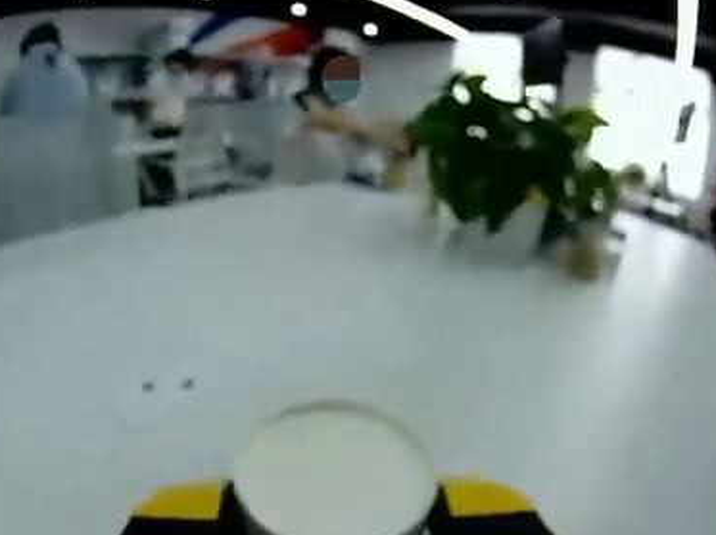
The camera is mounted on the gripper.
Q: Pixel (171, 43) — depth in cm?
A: 394.3 centimeters
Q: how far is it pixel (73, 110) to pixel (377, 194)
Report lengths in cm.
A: 77.1 centimeters
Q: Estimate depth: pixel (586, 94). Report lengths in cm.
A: 411.3 centimeters
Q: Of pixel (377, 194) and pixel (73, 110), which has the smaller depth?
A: Pixel (73, 110)
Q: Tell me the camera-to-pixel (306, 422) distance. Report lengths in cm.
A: 11.0 centimeters
